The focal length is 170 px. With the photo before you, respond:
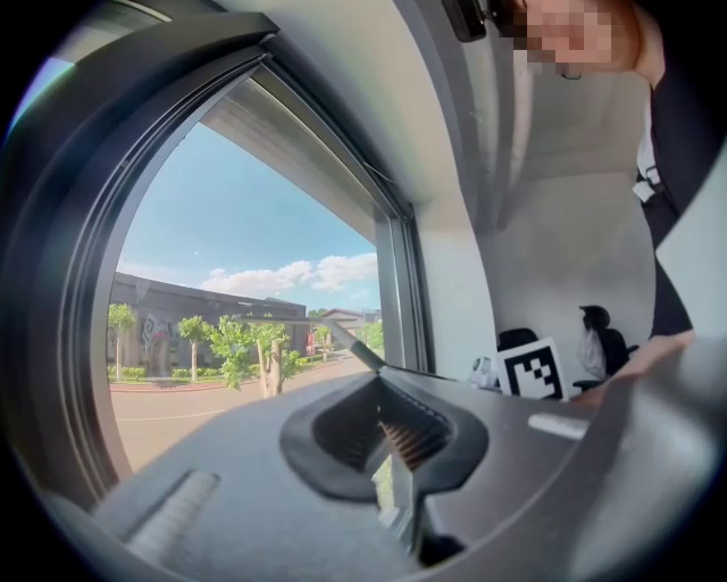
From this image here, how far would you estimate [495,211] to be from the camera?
3.718 ft

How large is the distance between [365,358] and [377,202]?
0.676 m

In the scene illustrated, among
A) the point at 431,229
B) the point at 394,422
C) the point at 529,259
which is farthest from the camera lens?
the point at 529,259

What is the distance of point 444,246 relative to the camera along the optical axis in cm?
70.9

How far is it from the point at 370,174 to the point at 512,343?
143.2 centimetres

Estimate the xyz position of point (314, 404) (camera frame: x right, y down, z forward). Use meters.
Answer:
(-0.025, 0.051, 0.066)

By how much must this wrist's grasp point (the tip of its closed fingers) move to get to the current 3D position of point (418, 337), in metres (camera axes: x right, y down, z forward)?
(0.181, 0.136, 0.541)

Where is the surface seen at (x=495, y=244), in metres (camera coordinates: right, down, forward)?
(1.163, -0.411, 1.366)

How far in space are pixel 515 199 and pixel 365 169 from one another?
4.065 feet

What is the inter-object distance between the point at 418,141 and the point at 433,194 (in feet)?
1.009

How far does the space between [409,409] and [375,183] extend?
0.620 metres

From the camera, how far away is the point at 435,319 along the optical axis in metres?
0.683

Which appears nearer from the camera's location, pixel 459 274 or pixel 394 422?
pixel 394 422

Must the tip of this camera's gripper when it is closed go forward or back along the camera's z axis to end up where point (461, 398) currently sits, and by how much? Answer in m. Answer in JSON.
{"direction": "back", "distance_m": 0.044}

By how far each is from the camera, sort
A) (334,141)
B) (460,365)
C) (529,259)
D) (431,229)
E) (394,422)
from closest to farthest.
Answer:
(394,422) → (334,141) → (460,365) → (431,229) → (529,259)

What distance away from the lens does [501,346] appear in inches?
42.56

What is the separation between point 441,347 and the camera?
652 millimetres

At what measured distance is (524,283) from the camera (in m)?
1.200

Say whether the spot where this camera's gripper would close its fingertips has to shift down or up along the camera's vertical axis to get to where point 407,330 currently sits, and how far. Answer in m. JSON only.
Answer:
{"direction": "down", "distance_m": 0.112}

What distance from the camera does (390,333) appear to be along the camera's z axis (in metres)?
0.708

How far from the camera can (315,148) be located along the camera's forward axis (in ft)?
1.364

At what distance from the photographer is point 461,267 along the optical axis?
0.659m

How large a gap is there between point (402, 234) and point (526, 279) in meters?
1.302

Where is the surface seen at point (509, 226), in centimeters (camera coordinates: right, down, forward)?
(130.3, -58.7, 130.2)

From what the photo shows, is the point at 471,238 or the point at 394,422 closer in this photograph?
the point at 394,422

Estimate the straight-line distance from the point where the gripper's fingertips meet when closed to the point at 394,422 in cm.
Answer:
3.5
